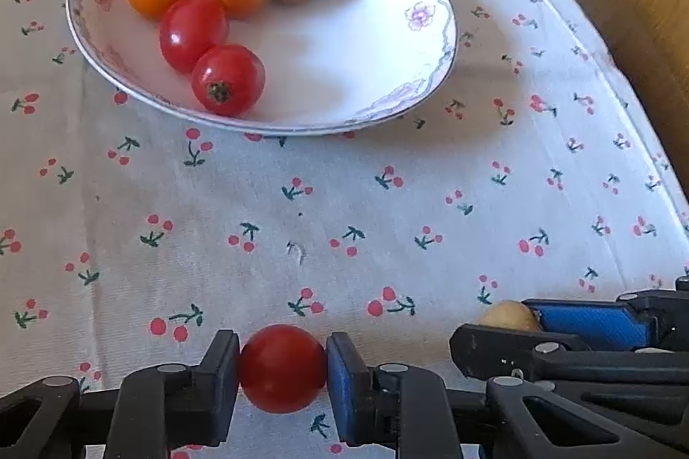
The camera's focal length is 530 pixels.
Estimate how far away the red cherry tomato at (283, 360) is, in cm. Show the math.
Physical size: about 2.7 cm
Edges: (283, 324), (283, 414)
Size in pixels = 414 - 324 = 90 px
Distance = focal length * physical size / size in pixels = 530 * 2.7 / 90 = 15.9 cm
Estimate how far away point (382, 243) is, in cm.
21.4
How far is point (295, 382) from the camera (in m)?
0.145
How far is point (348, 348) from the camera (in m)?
0.132
